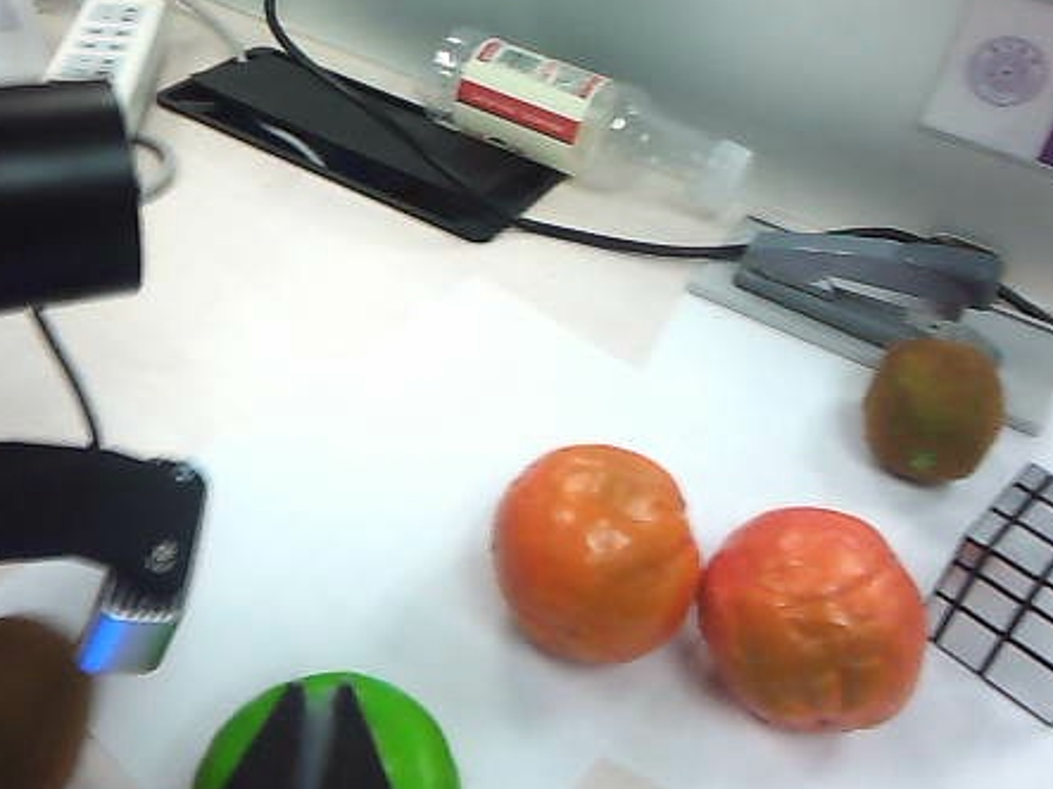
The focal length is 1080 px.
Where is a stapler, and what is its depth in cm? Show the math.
Position in the image: (887, 293)
Edge pixels: (864, 341), (877, 239)
Apparent size = √((877 − 864)² + (341 − 239)²) = 103 px
Actual size ≈ 5.3 cm
Depth = focal length × actual size ÷ apparent size = 1080 × 5.3 ÷ 103 = 55.6 cm
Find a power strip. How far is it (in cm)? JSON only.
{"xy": [110, 43], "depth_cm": 70.3}
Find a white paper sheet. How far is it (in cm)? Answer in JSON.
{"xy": [343, 557], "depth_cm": 43.8}
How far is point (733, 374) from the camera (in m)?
0.543
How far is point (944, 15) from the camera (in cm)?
55.3
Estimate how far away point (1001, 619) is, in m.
0.397
